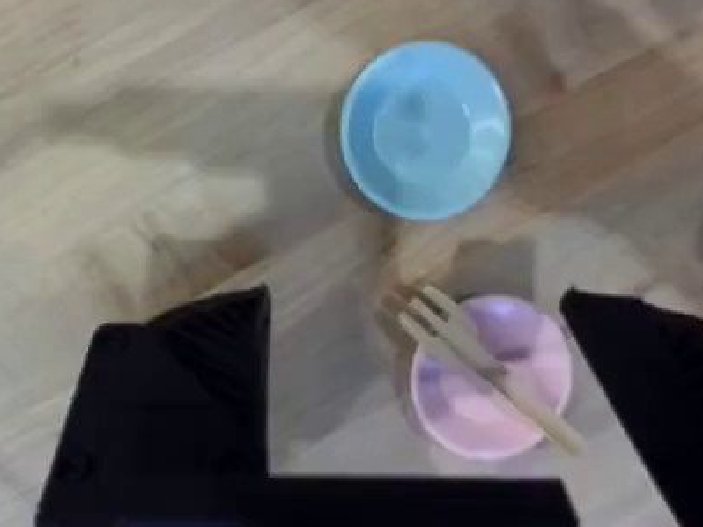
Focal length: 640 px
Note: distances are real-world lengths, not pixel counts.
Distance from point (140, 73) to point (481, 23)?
6.4 in
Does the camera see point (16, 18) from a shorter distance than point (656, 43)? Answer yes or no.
yes
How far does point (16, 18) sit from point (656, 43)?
11.8 in
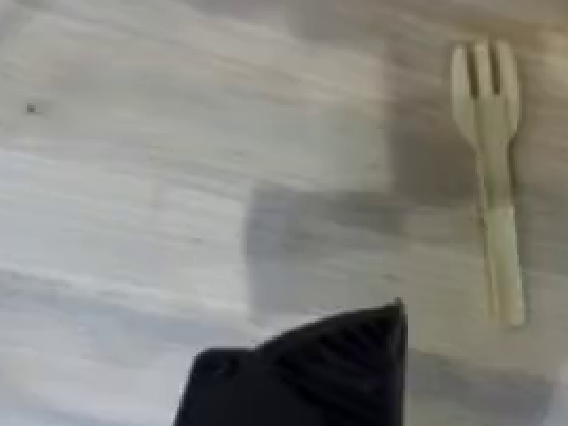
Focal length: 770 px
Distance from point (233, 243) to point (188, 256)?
0.7 in
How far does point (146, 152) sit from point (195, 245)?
1.5 in
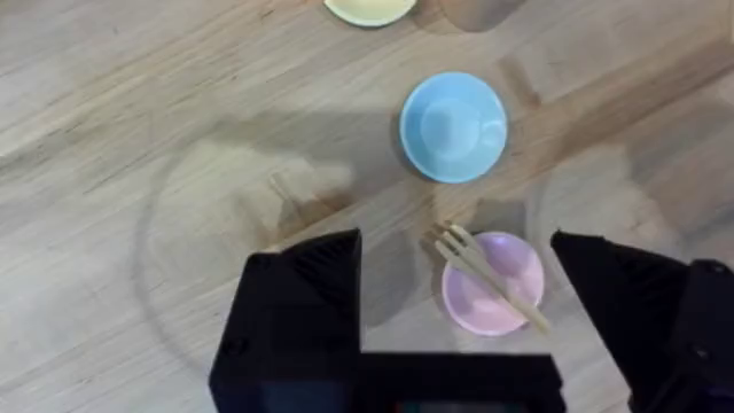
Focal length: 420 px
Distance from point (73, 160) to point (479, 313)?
12.4 in
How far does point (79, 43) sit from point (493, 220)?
12.7 in
